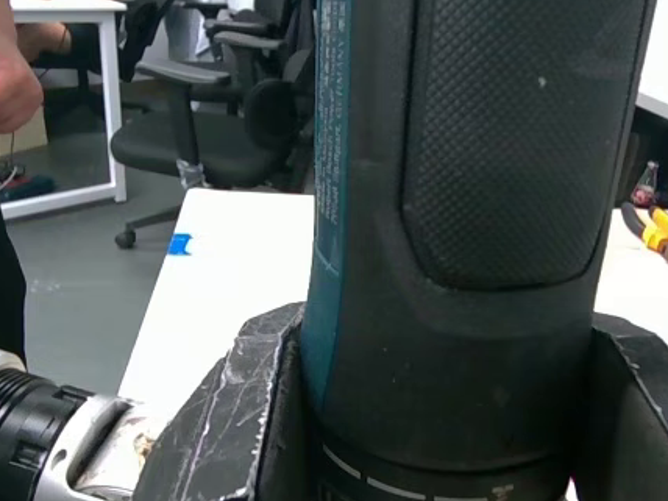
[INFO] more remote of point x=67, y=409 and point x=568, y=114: point x=67, y=409
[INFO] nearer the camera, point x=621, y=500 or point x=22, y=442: point x=621, y=500
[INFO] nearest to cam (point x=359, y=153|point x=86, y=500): point x=359, y=153
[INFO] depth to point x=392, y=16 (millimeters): 59
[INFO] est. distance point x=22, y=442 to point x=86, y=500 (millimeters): 34
